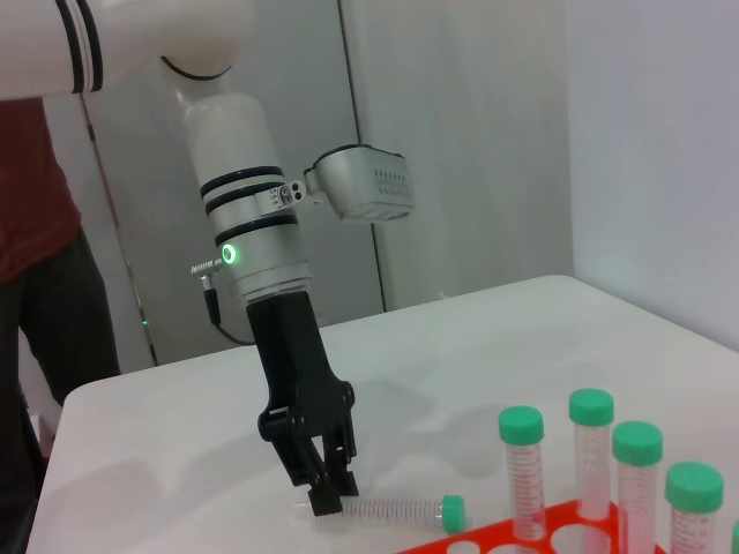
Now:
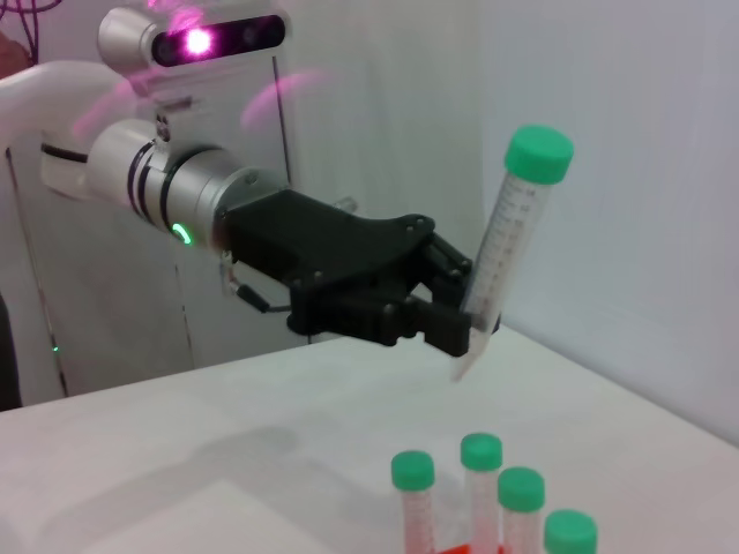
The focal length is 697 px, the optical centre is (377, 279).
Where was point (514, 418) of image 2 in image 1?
[610, 378]
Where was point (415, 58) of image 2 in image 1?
[488, 14]
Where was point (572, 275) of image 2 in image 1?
[667, 229]
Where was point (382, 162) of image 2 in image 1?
[456, 124]
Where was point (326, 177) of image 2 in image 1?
[398, 144]
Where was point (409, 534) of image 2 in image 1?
[518, 489]
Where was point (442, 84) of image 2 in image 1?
[519, 39]
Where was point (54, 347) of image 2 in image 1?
[144, 321]
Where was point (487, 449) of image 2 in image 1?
[598, 404]
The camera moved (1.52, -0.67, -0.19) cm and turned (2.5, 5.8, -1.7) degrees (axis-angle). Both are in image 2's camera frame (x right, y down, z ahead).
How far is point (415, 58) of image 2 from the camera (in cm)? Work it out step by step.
In image 1: (488, 14)
Lens distortion: small
Corrected for the turn = (488, 14) rotated by (-2.5, -5.8, 1.7) degrees = (423, 53)
Shift in x = 423 - 415 = 8 px, too small to triangulate
Estimated depth ≈ 137.7 cm
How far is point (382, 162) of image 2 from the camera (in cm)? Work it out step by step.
In image 1: (456, 124)
Lens distortion: small
Corrected for the turn = (456, 124) rotated by (-2.5, -5.8, 1.7) degrees = (389, 158)
Shift in x = 389 - 382 = 7 px, too small to triangulate
Estimated depth ≈ 159.4 cm
